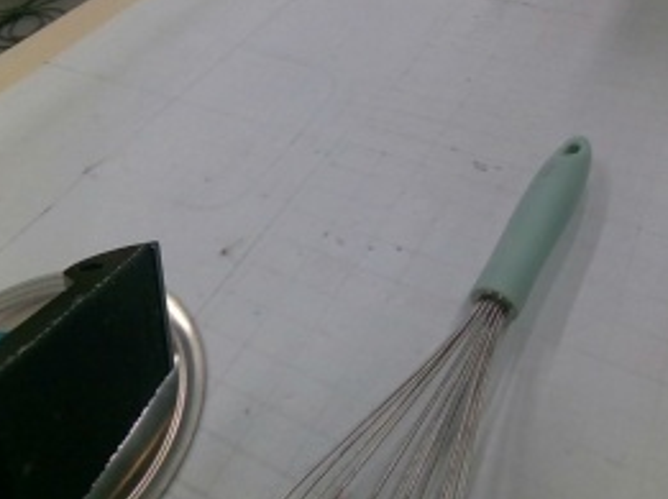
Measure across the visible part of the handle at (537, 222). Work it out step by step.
Actual size ≈ 2.3 cm
Edge pixels: (514, 210), (559, 234)
Apparent size = √((559 − 514)² + (234 − 210)²) = 51 px
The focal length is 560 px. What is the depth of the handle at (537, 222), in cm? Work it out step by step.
Depth = focal length × actual size / apparent size = 560 × 2.3 / 51 = 25.3 cm
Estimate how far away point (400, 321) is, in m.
0.252
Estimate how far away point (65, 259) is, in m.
0.288
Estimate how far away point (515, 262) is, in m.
0.240
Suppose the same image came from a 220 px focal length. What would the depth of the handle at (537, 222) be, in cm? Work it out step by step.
Depth = focal length × actual size / apparent size = 220 × 2.3 / 51 = 9.9 cm
